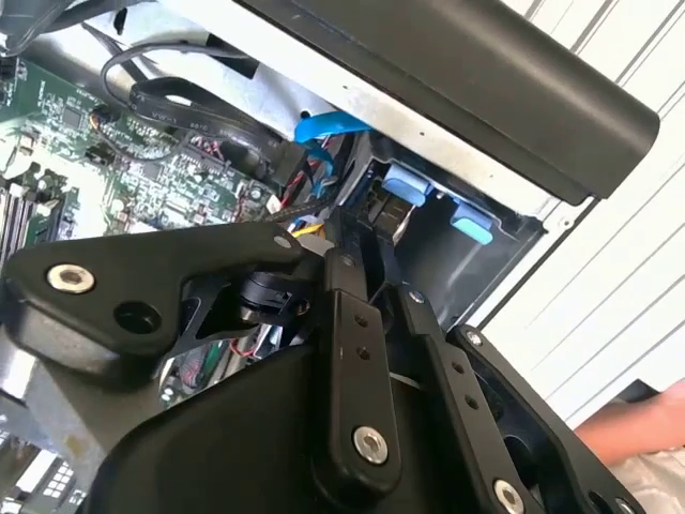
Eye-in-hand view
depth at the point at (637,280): 13.7 in
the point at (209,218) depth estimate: 12.4 in
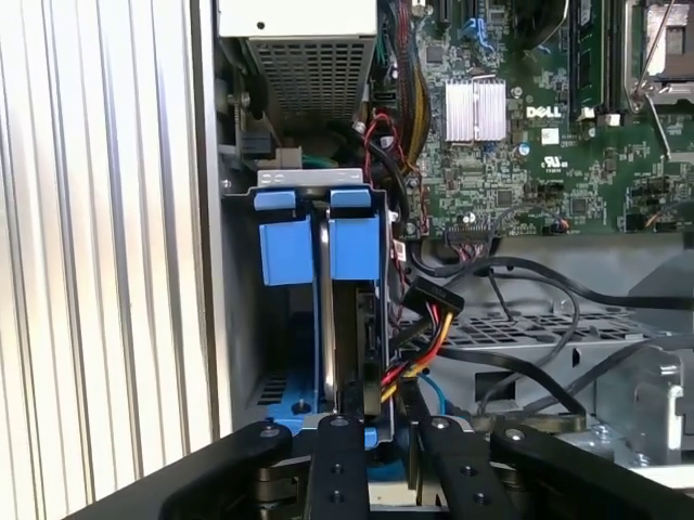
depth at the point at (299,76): 8.1 in
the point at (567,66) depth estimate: 12.4 in
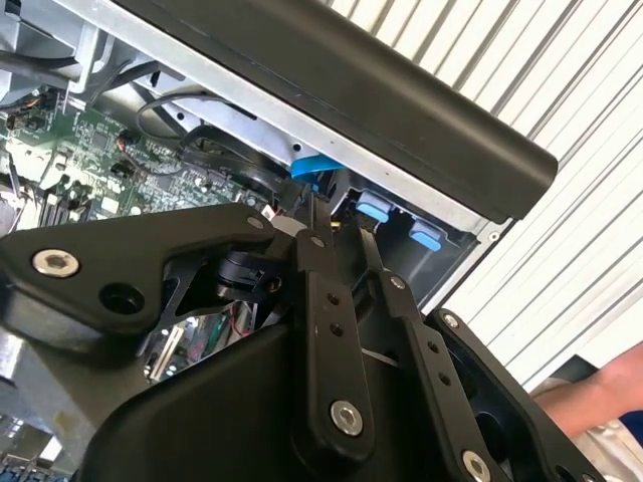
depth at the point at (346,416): 2.6 in
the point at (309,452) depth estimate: 2.4 in
